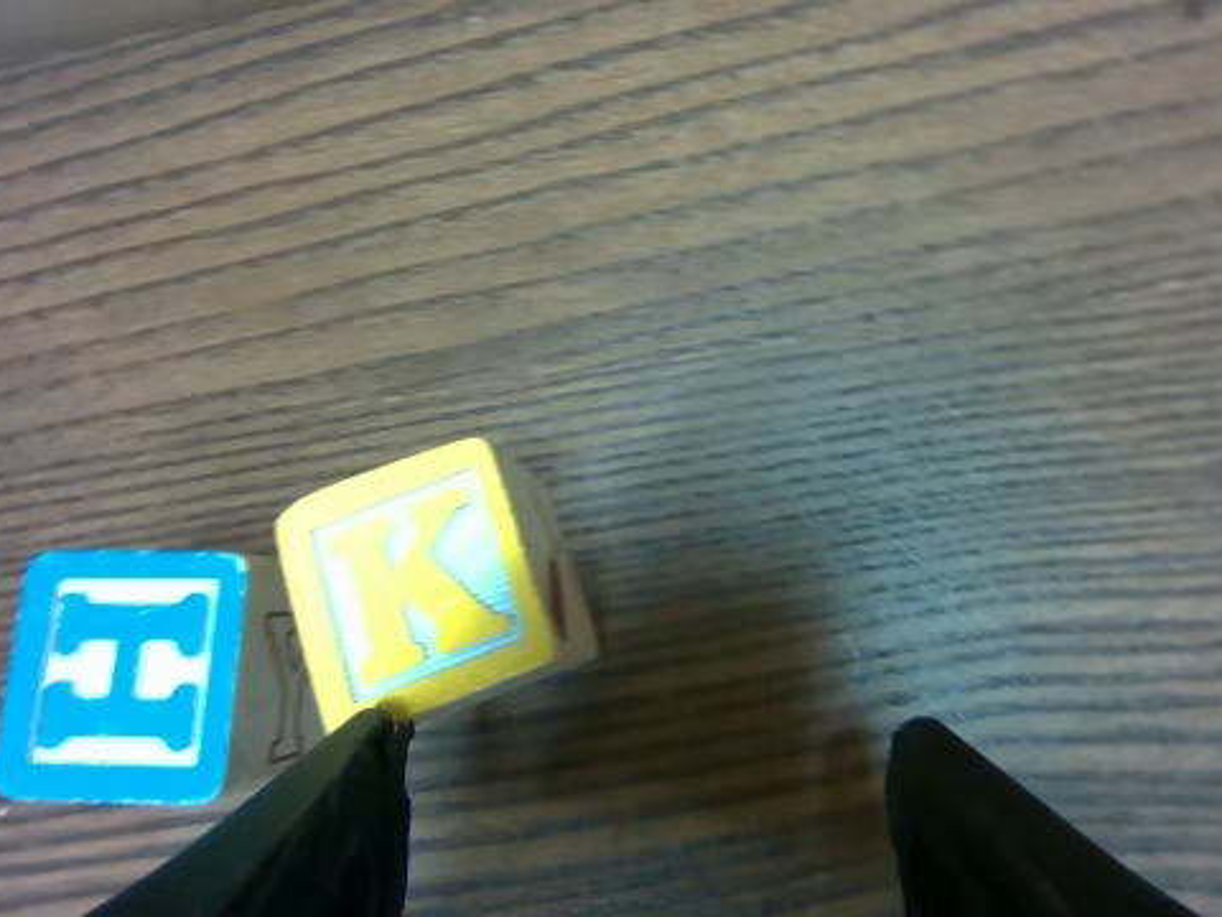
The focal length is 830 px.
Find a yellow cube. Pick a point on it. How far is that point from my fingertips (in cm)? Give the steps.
Where the fingertips would meet: pixel (670, 758), depth ~ 9.5 cm
Yellow cube: pixel (439, 602), depth ~ 10.2 cm
Forward = object depth - fingertip depth = 10.2 - 9.5 = 0.7 cm
Right of the fingertips ~ -2.9 cm
Down from the fingertips ~ -1.7 cm
Total distance = sqrt(forward**2 + right**2 + down**2) = sqrt(0.7**2 + (-2.9)**2 + (-1.7)**2) = 3.4 cm
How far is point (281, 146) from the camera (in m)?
0.15
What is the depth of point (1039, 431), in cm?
12.9
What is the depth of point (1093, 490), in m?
0.13
